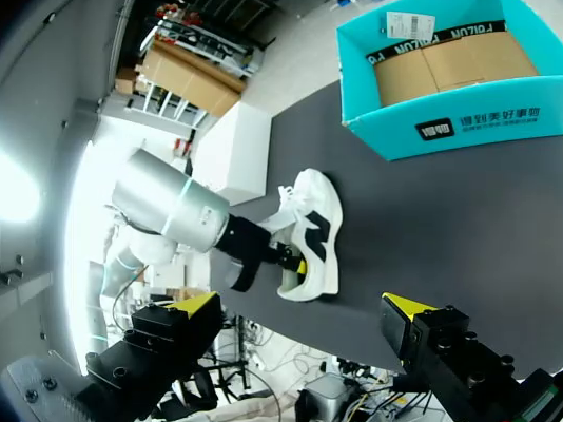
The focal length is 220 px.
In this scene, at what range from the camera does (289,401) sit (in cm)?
113.6

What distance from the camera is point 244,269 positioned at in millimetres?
339

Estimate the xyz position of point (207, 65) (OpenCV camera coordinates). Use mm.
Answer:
(-1159, -2162, 2705)

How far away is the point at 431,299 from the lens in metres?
0.288

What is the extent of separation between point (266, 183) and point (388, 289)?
1.616 ft

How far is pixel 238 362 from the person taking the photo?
182.0cm

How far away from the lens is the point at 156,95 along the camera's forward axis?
3.981 m

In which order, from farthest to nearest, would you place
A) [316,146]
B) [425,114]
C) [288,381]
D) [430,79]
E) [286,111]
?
[288,381] > [286,111] > [316,146] > [430,79] > [425,114]

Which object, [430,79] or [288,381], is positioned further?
[288,381]

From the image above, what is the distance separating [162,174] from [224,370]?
2672 millimetres

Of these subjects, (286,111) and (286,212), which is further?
(286,111)

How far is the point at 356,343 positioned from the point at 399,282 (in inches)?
6.20

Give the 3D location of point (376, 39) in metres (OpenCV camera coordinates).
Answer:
(0.204, -0.393, 0.361)

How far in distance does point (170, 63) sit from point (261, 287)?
342.8 cm

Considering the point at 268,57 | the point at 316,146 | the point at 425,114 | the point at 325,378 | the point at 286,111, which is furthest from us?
the point at 268,57

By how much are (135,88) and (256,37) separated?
278.2 centimetres

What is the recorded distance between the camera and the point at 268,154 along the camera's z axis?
736mm

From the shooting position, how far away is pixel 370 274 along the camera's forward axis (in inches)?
15.33

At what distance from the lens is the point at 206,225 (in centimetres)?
30.5

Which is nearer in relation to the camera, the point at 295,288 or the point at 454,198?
the point at 454,198

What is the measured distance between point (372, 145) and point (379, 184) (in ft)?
0.302

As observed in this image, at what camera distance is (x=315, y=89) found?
1837 mm

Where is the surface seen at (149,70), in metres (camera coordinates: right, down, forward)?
(-2.157, -2.227, 2.564)
